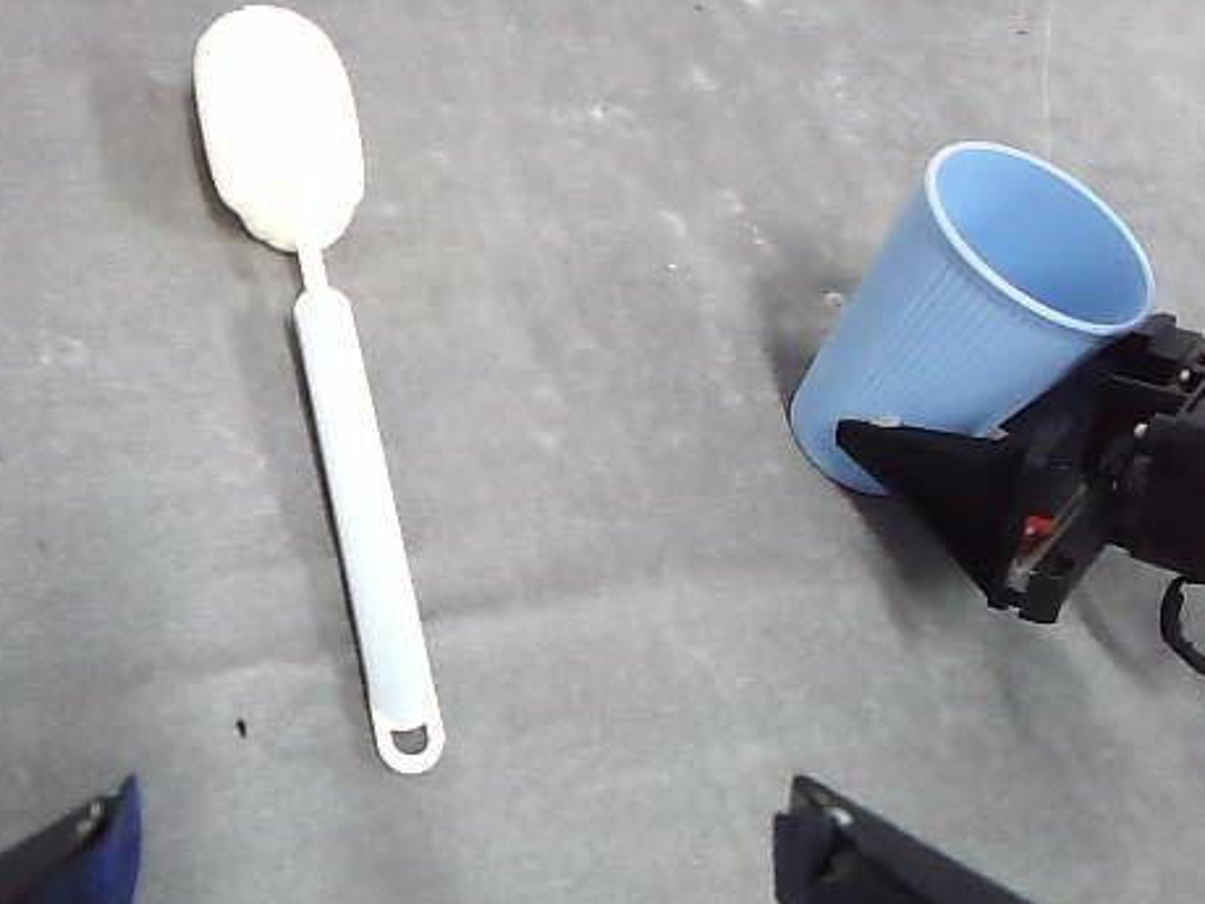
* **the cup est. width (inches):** 2.8
